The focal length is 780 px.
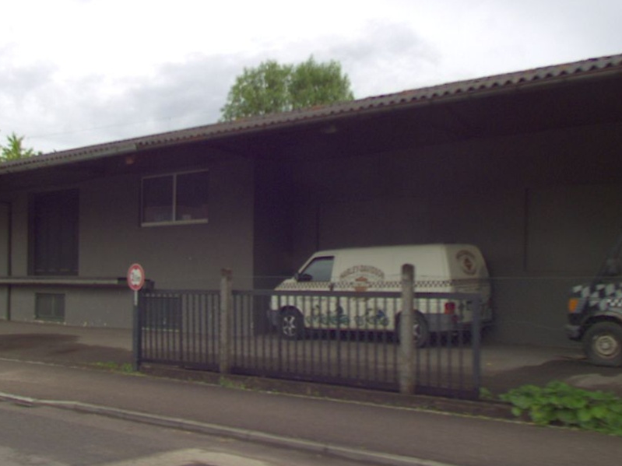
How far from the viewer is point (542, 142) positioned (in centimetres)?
1537

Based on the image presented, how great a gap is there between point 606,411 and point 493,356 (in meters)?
5.38

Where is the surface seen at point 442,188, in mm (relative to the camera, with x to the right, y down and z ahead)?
(2697, -876, 16575)

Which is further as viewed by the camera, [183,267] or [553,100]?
[183,267]

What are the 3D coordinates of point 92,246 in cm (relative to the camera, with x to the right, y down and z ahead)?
(-617, 35, 2138)

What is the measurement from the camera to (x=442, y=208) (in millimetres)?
16523

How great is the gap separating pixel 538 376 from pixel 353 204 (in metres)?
7.63

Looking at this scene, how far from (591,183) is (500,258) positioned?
7.02 feet

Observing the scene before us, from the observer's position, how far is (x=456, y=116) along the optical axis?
15.5 metres

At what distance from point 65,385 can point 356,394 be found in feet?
15.8

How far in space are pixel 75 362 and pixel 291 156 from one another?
24.2 ft

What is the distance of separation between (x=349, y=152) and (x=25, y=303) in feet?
38.3

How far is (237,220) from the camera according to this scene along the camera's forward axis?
1794cm

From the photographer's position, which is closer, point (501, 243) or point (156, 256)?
point (501, 243)

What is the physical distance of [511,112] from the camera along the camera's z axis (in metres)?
15.8

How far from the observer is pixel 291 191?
1890cm

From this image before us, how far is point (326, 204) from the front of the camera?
60.1 feet

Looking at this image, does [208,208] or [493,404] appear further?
[208,208]

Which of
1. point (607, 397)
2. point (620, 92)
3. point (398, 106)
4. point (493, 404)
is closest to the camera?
point (607, 397)

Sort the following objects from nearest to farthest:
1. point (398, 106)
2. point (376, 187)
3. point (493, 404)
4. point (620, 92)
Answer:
point (493, 404) < point (398, 106) < point (620, 92) < point (376, 187)

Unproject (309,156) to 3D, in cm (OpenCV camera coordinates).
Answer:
(-7, -176, 1870)

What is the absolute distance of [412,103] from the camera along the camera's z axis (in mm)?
11162

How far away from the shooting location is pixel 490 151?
15990 millimetres
